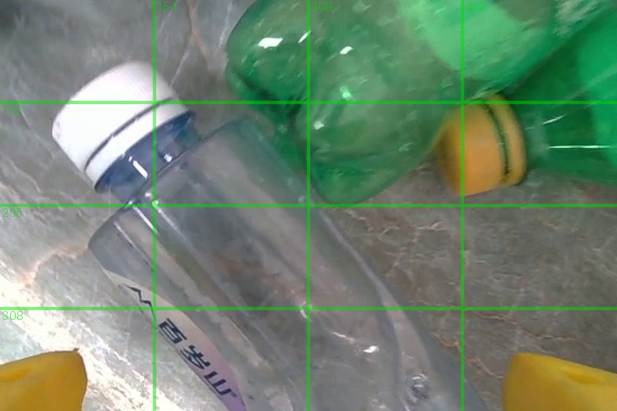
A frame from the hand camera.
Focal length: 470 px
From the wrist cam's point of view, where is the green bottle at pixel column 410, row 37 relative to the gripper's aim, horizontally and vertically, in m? Right by 0.026 metres / up by 0.059 metres
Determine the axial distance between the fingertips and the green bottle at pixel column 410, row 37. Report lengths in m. 0.045 metres
